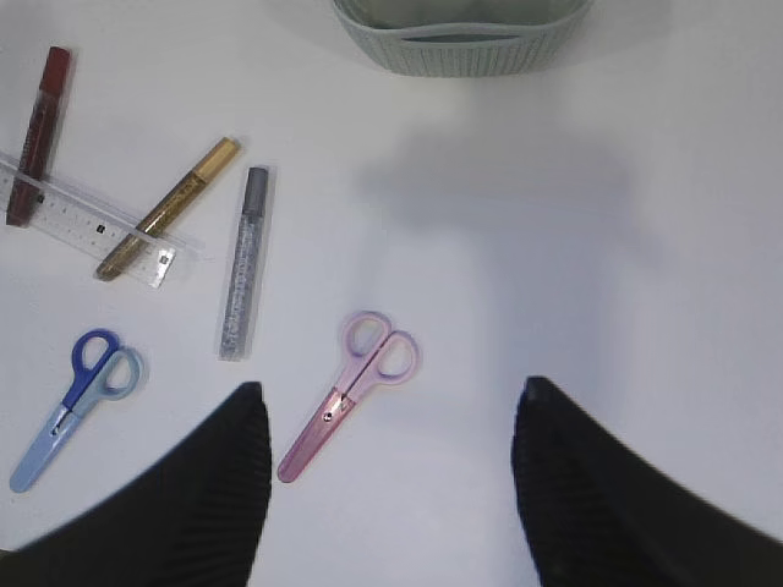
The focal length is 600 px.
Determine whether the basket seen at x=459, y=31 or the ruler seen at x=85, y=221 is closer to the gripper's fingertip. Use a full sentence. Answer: In the comparison of the basket seen at x=459, y=31 and the ruler seen at x=85, y=221, the gripper's nearest is the basket.
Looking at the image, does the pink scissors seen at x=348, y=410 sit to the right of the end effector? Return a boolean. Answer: False
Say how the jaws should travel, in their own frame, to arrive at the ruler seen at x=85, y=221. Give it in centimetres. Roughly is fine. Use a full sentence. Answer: In the gripper's own frame, the offset from the fingertips to the ruler seen at x=85, y=221 is 20 cm left, 7 cm down and 29 cm forward.
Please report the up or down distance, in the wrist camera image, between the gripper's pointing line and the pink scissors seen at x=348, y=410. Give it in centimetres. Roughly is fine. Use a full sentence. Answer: The up/down offset of the pink scissors seen at x=348, y=410 from the tool axis, in the gripper's frame, is 17 cm down.
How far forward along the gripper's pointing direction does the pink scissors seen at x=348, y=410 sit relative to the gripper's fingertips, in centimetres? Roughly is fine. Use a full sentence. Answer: The forward distance from the fingertips along the gripper's axis to the pink scissors seen at x=348, y=410 is 22 cm.
